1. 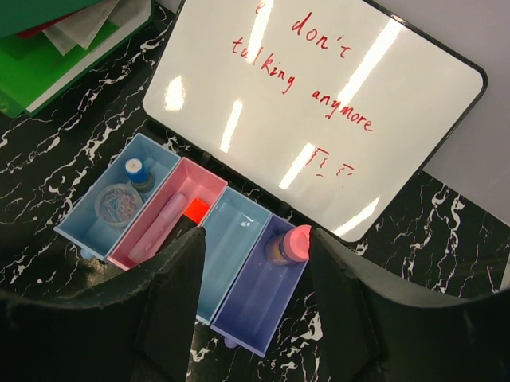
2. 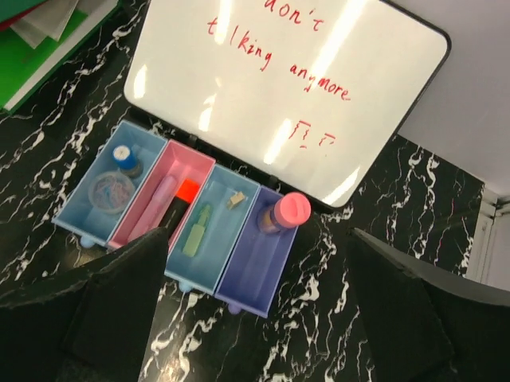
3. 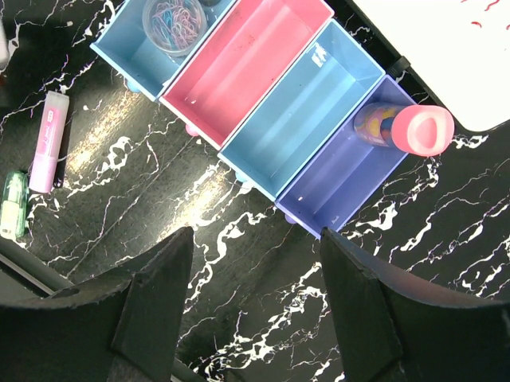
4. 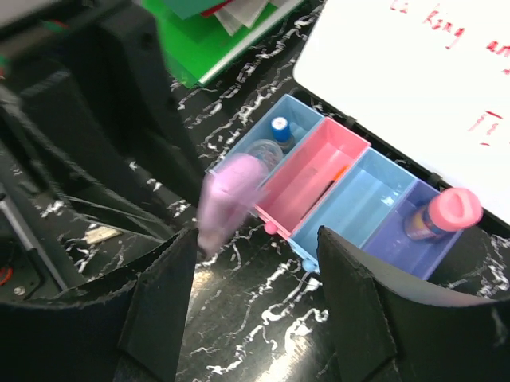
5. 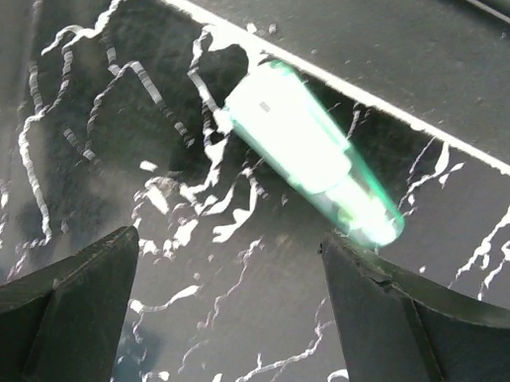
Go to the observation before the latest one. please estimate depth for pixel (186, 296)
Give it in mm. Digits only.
131
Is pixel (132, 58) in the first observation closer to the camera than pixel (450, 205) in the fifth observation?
No.
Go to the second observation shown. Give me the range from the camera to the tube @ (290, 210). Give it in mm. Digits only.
395
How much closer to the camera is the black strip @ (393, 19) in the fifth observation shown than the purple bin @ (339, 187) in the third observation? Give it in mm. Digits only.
256
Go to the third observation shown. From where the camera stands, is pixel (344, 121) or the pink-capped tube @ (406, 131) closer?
pink-capped tube @ (406, 131)
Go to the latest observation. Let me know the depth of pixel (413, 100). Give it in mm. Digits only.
148
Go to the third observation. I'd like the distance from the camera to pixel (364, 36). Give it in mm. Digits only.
358
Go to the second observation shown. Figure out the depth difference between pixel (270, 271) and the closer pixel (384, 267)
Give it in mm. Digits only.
371
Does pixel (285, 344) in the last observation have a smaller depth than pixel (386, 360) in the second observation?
No.
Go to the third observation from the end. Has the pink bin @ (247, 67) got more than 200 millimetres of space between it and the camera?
Yes.
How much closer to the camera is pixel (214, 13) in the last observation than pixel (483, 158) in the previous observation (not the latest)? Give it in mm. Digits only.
261
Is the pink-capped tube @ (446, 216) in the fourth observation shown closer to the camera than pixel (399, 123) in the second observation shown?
Yes.
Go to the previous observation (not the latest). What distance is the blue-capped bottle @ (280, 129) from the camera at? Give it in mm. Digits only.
455
